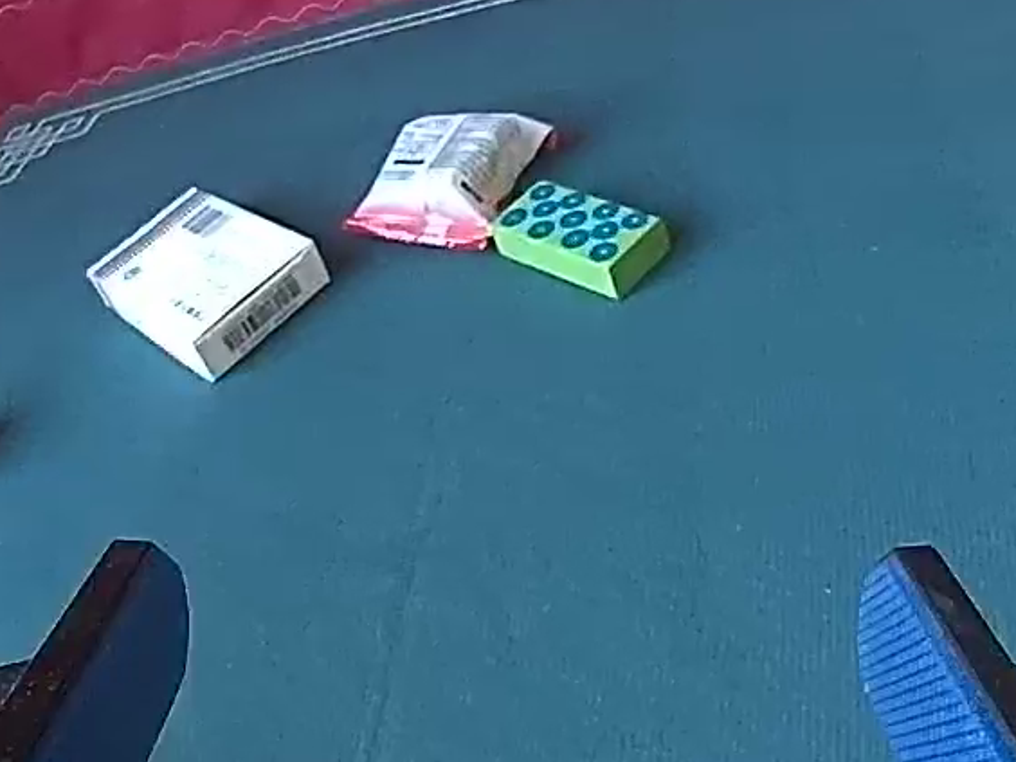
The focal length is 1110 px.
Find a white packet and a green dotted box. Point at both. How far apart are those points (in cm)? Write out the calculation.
White packet: pixel (447, 173), depth ≈ 41.9 cm
Green dotted box: pixel (559, 231), depth ≈ 38.5 cm
Offset in the image plane ≈ 4.7 cm
Depth offset = 41.9 − 38.5 = 3.4 cm
Straight-line distance = √(offset in the image plane² + depth offset²) = √(4.7² + 3.4²) = 5.8 cm
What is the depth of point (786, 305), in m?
0.342
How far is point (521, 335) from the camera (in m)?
0.372
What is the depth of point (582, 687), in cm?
25.9
